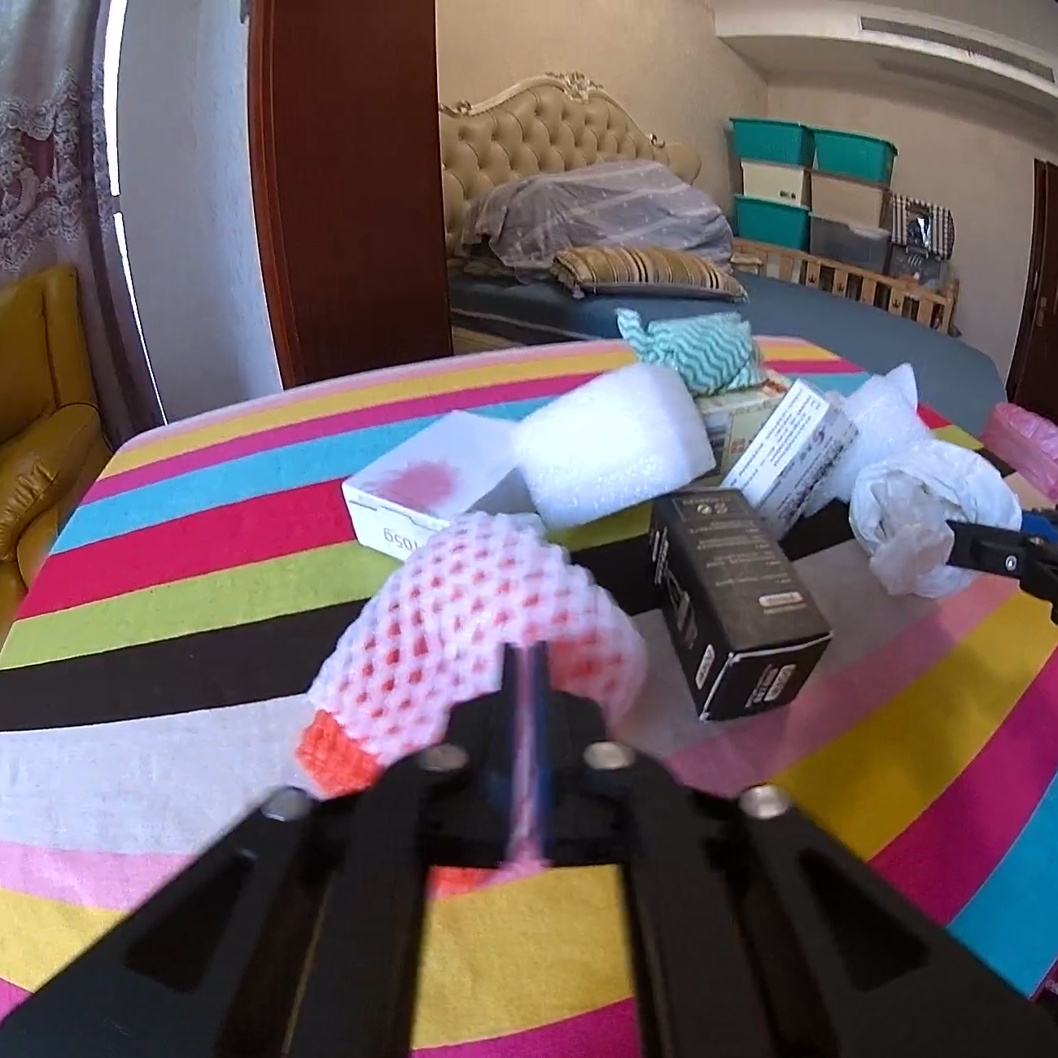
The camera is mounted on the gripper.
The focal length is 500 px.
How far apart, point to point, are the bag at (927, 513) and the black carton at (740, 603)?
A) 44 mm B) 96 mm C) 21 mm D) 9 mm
B) 96 mm
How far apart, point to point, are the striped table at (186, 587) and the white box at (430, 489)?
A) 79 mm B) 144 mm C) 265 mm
B) 144 mm
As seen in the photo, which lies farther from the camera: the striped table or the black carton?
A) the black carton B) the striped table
B) the striped table
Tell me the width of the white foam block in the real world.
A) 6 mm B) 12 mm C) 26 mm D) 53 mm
D) 53 mm
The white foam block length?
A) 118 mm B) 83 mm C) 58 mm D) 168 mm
B) 83 mm
